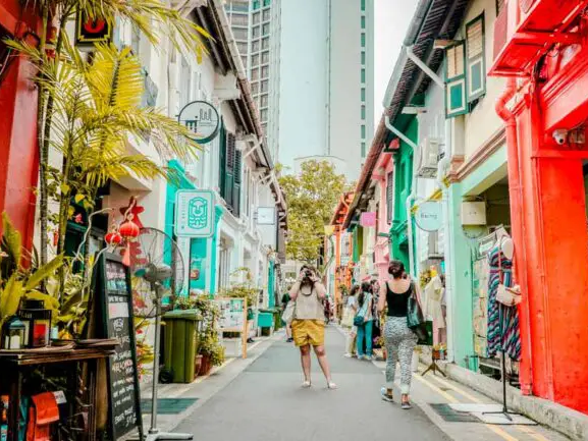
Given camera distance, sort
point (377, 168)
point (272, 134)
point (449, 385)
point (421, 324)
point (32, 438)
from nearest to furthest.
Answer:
point (32, 438), point (421, 324), point (449, 385), point (377, 168), point (272, 134)

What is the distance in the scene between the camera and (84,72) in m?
5.06

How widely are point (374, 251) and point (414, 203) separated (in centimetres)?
1028

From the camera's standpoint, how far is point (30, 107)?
596cm

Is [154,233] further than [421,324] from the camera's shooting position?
No

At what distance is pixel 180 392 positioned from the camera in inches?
337

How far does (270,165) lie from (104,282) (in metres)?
21.3

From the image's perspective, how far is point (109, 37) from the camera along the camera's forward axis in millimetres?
6301

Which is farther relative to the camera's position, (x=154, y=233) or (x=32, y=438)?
(x=154, y=233)

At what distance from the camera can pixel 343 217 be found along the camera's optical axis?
135 feet

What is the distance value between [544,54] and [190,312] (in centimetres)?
590

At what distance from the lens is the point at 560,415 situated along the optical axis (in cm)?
622

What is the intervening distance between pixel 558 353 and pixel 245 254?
19.1 metres

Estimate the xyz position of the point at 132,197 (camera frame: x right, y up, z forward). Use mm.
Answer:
(-2624, 382, 10460)

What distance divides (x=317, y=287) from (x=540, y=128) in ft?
12.1

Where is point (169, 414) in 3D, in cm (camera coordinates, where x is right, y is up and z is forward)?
(-135, -210, 695)

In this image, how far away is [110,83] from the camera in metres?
5.12

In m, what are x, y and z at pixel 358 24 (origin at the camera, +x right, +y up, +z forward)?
(7.26, 22.13, 72.14)

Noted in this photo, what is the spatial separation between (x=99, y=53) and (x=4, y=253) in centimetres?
192

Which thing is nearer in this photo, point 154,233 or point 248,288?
point 154,233

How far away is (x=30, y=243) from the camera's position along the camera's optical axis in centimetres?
588

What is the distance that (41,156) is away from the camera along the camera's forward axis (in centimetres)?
501

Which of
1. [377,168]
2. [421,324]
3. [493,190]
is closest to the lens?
[421,324]
